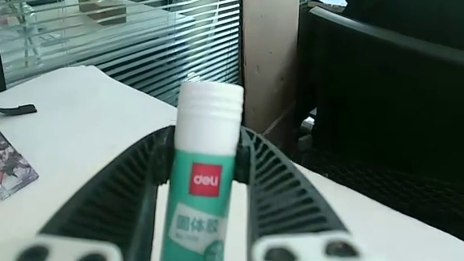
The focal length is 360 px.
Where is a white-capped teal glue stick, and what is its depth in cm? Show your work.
Pixel: (210, 105)
Edge pixels: (170, 177), (231, 184)
Size in the image = √((231 − 170)² + (184 − 177)²) = 61 px
Physical size ≈ 2.1 cm
Depth = focal length × physical size ÷ size in the image = 360 × 2.1 ÷ 61 = 12.4 cm
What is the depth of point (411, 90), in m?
0.60
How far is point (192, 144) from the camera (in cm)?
12.4
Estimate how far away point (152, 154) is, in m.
0.12
